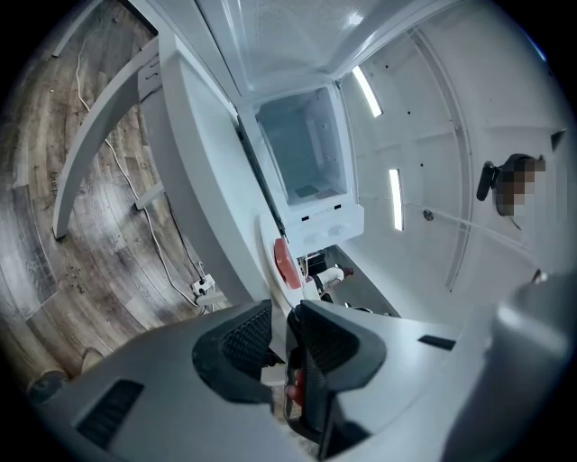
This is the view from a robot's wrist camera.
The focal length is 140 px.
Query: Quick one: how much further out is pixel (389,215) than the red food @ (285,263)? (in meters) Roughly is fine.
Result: 2.9 meters
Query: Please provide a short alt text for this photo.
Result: A fisheye view from a gripper shows a white table holding an open white container, with a wood-look floor beside it.
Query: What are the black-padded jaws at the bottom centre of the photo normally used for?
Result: Gripping and holding objects
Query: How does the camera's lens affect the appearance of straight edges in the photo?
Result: The wide-angle fisheye lens makes many straight edges appear curved.
